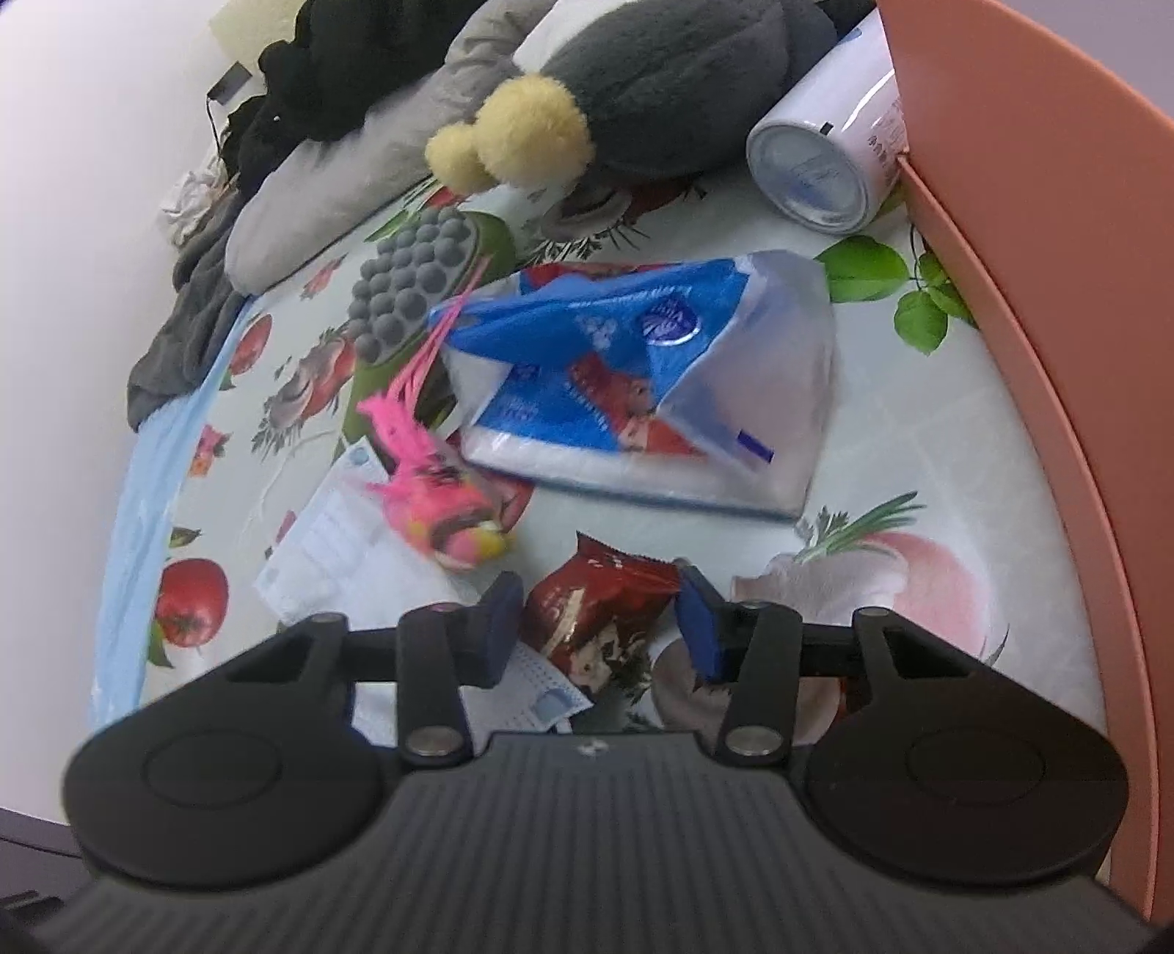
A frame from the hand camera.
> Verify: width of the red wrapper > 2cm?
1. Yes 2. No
1
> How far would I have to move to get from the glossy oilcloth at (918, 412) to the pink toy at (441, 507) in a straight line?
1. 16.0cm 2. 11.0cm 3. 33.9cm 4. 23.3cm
1
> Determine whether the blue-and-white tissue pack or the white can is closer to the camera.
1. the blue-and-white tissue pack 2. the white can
1
